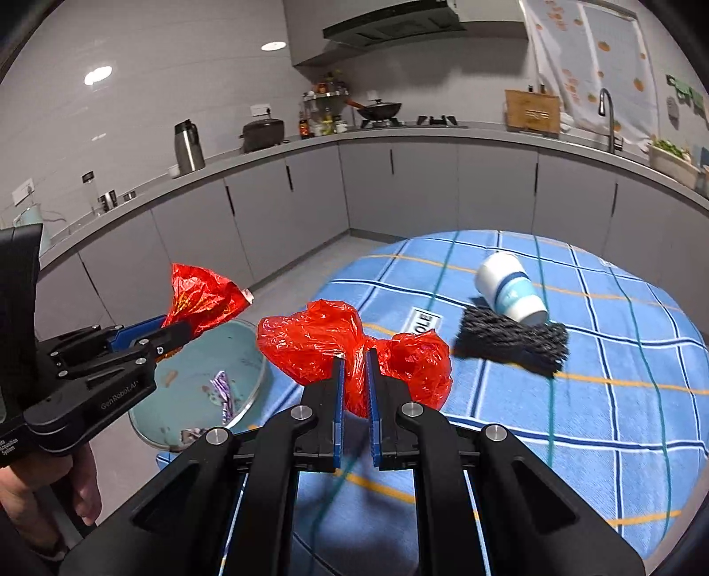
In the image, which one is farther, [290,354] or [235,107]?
[235,107]

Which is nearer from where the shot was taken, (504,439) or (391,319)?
(504,439)

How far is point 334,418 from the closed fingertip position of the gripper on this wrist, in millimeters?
52

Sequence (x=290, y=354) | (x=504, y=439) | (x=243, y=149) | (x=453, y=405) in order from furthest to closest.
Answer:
1. (x=243, y=149)
2. (x=453, y=405)
3. (x=290, y=354)
4. (x=504, y=439)

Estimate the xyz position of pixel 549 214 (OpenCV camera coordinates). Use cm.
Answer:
(97.2, -37.4, 104.8)

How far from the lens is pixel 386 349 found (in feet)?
0.42

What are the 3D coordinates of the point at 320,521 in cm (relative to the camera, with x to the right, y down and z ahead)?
(-2.1, 15.7, 13.6)

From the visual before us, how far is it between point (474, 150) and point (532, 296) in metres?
1.22

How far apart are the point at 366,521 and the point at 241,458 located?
0.14 meters

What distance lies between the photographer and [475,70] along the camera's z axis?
1.23 m

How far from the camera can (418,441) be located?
0.07 m

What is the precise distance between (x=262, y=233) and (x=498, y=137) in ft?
4.35

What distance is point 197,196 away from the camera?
1.07 m

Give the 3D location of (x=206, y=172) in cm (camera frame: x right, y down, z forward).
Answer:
(-66.5, -54.6, 105.2)

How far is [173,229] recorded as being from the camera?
3.361 feet

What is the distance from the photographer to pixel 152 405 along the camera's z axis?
29.6 centimetres

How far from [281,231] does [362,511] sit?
153.2 centimetres

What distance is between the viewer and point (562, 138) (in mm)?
1107

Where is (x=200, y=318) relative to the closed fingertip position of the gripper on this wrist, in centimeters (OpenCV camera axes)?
(-11.2, -1.6, 5.2)

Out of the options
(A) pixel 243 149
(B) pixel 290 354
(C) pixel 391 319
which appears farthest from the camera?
(A) pixel 243 149

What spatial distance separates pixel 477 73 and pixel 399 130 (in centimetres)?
80.0

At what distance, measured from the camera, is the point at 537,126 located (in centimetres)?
114.2

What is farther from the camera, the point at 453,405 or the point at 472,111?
the point at 472,111

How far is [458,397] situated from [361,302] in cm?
17.0

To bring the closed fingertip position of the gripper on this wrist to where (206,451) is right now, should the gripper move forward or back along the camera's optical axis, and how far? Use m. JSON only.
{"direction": "back", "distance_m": 0.072}

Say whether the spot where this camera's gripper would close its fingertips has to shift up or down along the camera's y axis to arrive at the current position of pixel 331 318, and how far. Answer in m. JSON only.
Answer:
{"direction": "up", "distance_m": 0.022}

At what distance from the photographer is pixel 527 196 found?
1.08 metres
